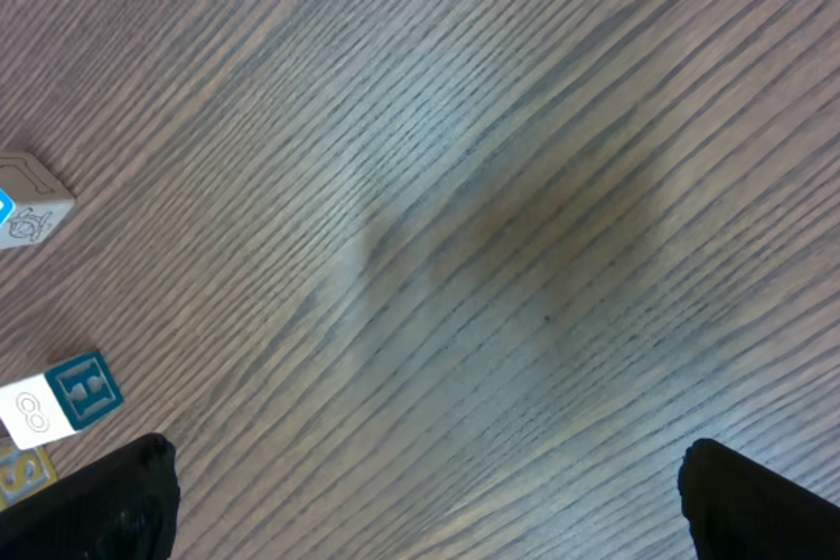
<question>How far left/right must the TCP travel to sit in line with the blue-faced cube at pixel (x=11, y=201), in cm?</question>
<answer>Left: 17.5 cm.</answer>
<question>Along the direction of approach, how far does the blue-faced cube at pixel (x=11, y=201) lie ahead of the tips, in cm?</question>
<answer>12.5 cm.</answer>
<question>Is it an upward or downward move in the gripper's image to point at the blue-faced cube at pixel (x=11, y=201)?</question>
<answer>Up.</answer>
